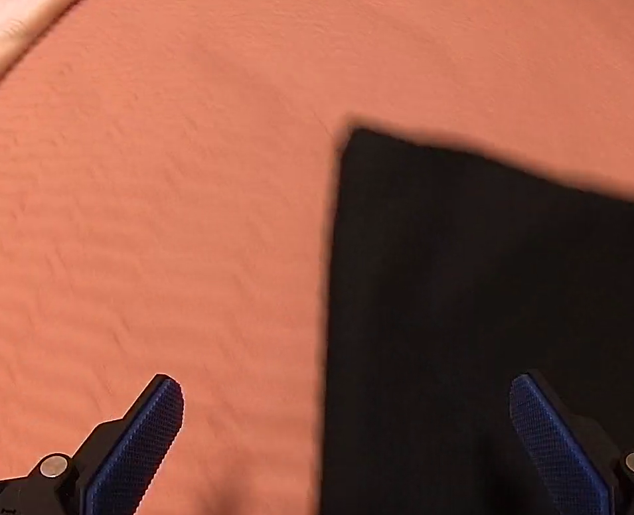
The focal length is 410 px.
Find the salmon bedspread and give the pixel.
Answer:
(180,182)

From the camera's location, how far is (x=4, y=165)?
0.973ft

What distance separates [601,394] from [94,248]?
0.31 meters

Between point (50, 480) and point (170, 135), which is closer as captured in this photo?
point (50, 480)

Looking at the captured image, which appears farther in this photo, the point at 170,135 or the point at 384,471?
the point at 170,135

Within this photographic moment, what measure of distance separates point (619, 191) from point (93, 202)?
0.39m

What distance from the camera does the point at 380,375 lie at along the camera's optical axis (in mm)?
188

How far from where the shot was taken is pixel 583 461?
6.5cm

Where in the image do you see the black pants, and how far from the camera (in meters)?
(457, 326), 0.199 meters

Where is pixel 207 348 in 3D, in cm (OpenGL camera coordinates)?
(-5.6, -4.6, -20.2)

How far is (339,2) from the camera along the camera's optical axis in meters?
0.40

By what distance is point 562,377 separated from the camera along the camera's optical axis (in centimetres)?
18.1

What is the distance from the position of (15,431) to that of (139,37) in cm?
40.4

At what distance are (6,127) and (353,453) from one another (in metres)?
0.44

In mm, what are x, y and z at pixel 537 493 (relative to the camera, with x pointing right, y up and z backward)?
(101, -111, -150)

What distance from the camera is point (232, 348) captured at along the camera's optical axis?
0.20 metres

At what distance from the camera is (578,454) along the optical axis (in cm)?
6.8

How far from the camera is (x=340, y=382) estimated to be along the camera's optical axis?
0.19 metres

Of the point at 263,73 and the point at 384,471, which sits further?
the point at 263,73
